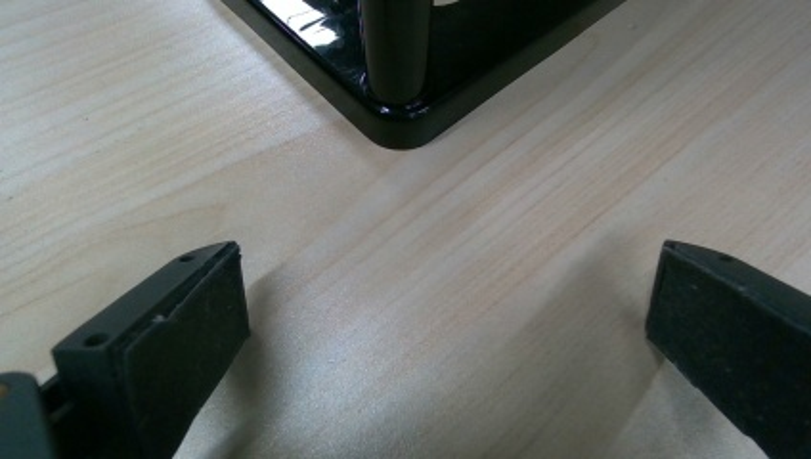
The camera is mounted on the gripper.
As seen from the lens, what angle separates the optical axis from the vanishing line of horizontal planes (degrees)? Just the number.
64
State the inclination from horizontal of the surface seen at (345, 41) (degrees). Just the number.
2
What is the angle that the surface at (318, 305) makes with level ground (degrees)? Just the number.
0
